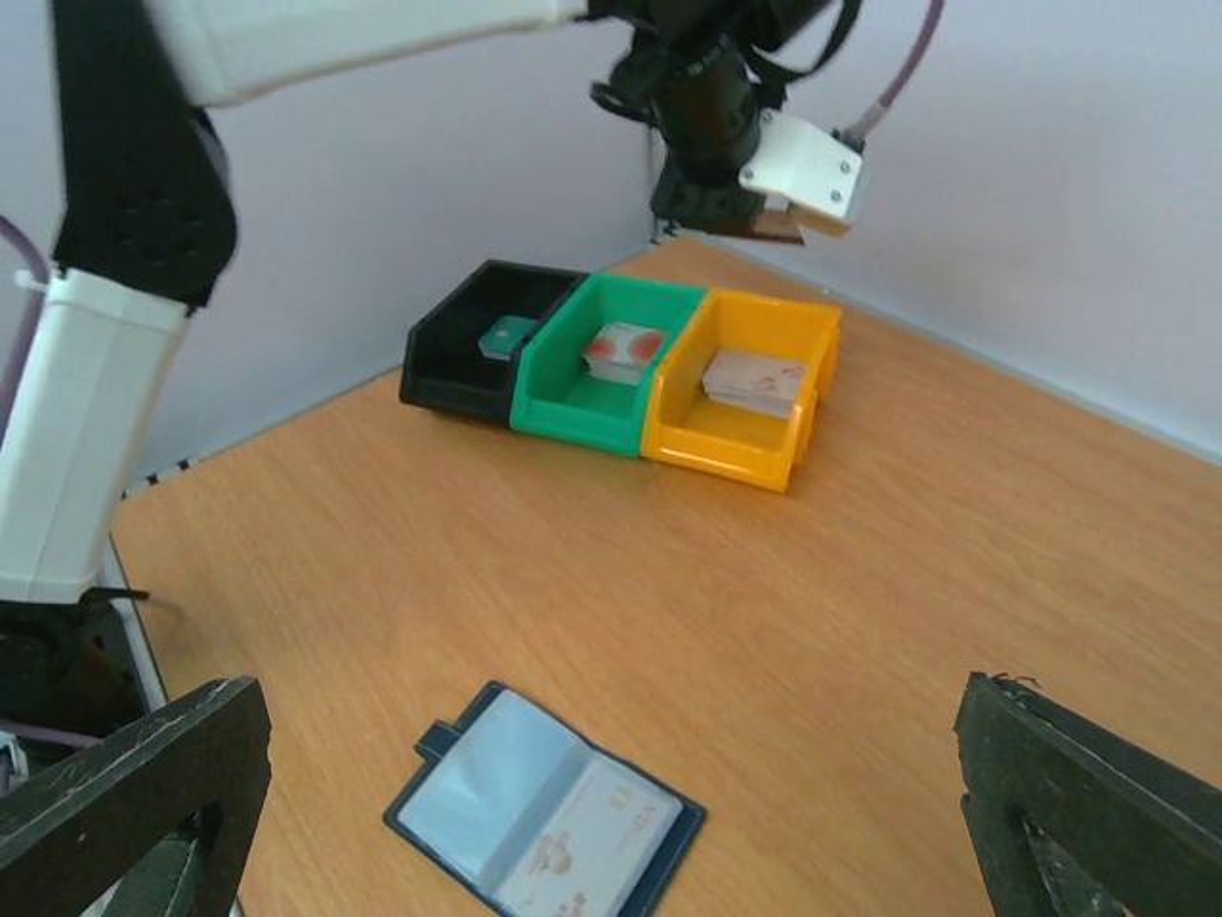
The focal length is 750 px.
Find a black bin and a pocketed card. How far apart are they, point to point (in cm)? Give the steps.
Black bin: pixel (443, 354), depth ≈ 72.7 cm
Pocketed card: pixel (596, 835), depth ≈ 40.3 cm
Difference across the image ≈ 33.7 cm
Depth difference = 72.7 − 40.3 = 32.4 cm
Distance = √(difference across the image² + depth difference²) = √(33.7² + 32.4²) = 46.7 cm
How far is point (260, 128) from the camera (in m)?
0.666
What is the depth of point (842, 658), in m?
0.479
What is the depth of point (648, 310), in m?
0.721
